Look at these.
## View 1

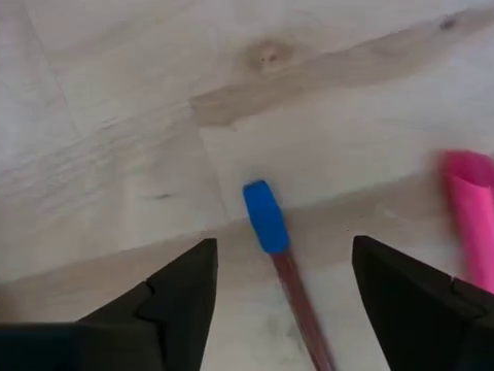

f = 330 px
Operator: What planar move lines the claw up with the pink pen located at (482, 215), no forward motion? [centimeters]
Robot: right by 7.6; up by 0.4
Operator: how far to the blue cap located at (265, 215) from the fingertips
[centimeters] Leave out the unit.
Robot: 2.8
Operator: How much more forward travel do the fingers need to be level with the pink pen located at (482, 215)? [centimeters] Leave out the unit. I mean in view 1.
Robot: 1.7
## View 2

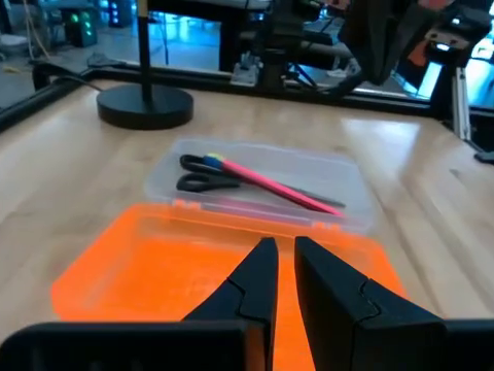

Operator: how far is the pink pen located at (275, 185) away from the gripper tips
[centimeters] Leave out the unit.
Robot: 26.6
